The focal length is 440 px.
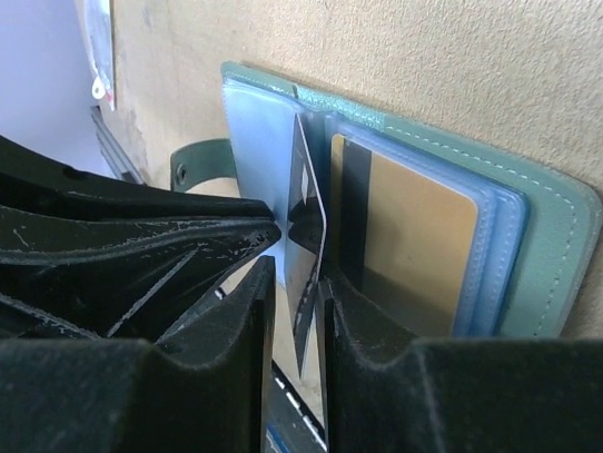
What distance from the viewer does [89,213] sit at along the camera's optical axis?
0.527 feet

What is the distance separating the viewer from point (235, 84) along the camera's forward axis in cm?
17.5

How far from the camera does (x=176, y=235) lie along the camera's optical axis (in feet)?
0.532

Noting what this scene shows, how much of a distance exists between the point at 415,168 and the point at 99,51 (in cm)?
45.0

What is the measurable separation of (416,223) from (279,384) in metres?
0.189

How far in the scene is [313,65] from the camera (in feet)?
0.476

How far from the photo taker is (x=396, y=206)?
117 millimetres

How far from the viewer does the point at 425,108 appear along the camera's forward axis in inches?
4.31

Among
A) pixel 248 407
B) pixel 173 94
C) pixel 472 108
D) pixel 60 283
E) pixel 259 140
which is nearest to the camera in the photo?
pixel 248 407

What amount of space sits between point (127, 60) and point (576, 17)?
1.244 feet

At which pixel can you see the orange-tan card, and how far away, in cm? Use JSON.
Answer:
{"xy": [413, 233], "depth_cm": 11.5}

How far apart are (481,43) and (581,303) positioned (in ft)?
0.190

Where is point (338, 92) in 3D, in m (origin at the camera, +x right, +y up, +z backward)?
(0.012, 0.042, -0.138)

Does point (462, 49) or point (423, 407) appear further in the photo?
point (462, 49)

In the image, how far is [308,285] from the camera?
0.509 ft

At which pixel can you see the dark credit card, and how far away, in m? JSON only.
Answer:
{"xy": [310, 224], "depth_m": 0.150}

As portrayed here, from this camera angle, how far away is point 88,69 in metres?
0.620

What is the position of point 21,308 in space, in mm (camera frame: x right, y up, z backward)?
(-88, -26, -136)

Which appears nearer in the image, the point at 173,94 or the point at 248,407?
the point at 248,407
